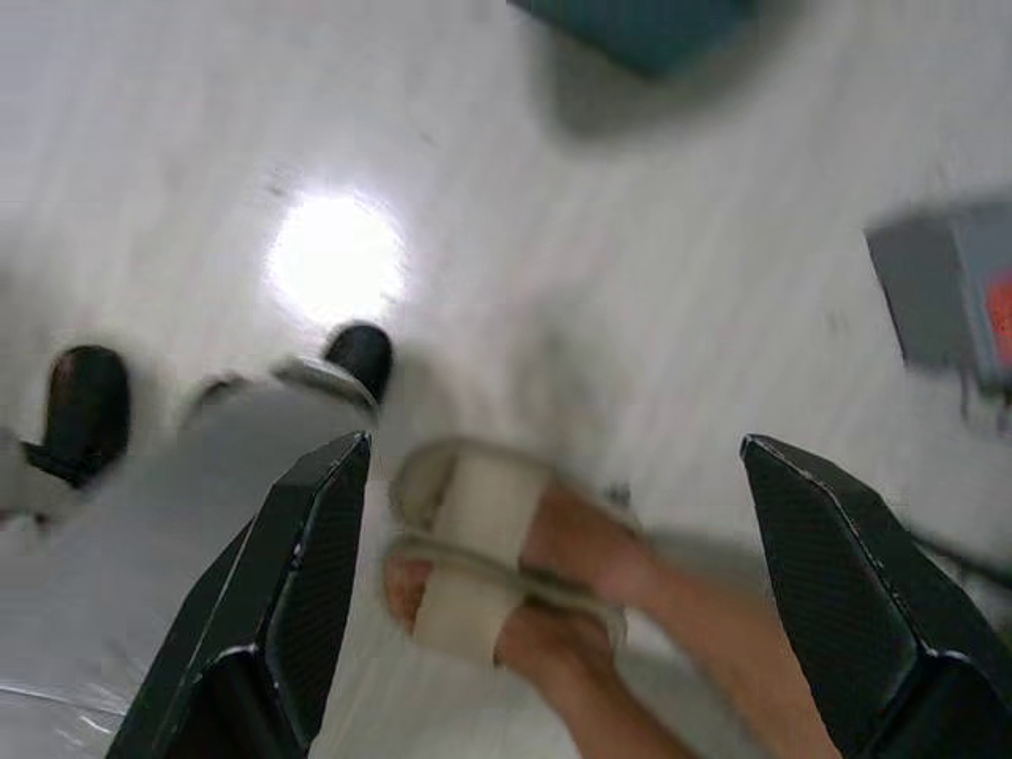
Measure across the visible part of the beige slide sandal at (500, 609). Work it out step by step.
Physical size ~ 8.9 cm
Edges: (483, 662), (513, 572)
Apparent size = sqrt((513 - 483)**2 + (662 - 572)**2) = 95 px
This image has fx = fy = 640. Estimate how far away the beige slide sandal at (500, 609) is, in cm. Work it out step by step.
Distance from the camera = focal length * physical size / apparent size = 640 * 8.9 / 95 = 60.0 cm
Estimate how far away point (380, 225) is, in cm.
63.2
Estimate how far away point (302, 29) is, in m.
0.585
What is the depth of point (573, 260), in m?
0.657
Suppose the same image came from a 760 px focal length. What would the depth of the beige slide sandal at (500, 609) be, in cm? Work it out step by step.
Distance from the camera = focal length * physical size / apparent size = 760 * 8.9 / 95 = 71.2 cm
